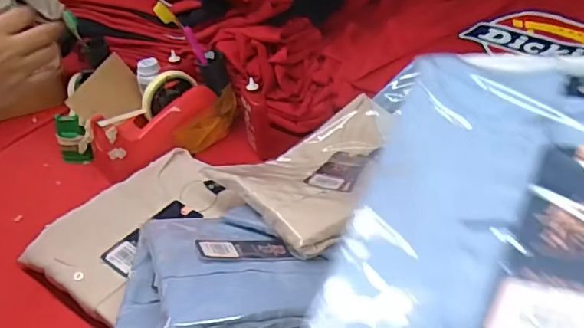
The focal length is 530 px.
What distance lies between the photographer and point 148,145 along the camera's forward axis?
746 mm

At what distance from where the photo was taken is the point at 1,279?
0.602 meters

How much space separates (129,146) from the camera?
724 mm

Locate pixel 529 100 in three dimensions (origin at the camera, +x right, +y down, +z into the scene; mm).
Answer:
(138, -37, 305)

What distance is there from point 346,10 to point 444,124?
0.564 m

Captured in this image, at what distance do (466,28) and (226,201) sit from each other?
16.37 inches

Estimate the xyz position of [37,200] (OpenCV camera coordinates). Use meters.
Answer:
(-0.351, 0.050, 0.729)

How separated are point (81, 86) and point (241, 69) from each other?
247 mm

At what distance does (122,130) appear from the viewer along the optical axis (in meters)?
0.726

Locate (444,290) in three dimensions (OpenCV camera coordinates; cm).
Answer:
(6.8, 5.7, 23.6)

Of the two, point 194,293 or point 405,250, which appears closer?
point 405,250

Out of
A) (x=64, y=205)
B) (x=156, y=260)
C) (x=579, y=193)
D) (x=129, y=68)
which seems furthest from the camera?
(x=129, y=68)

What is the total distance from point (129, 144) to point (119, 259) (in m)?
0.192

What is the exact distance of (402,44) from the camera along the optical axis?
71.1 centimetres

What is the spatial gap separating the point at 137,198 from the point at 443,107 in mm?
450

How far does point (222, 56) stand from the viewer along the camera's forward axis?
81.1cm

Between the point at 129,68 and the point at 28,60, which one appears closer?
the point at 28,60

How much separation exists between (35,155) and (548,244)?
773mm

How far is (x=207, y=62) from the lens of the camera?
2.603 ft

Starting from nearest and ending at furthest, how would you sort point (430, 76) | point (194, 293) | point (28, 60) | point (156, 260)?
1. point (430, 76)
2. point (194, 293)
3. point (156, 260)
4. point (28, 60)

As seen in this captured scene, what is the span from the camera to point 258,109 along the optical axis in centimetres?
71.9

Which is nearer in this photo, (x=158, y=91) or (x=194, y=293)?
(x=194, y=293)

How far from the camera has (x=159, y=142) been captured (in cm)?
75.4
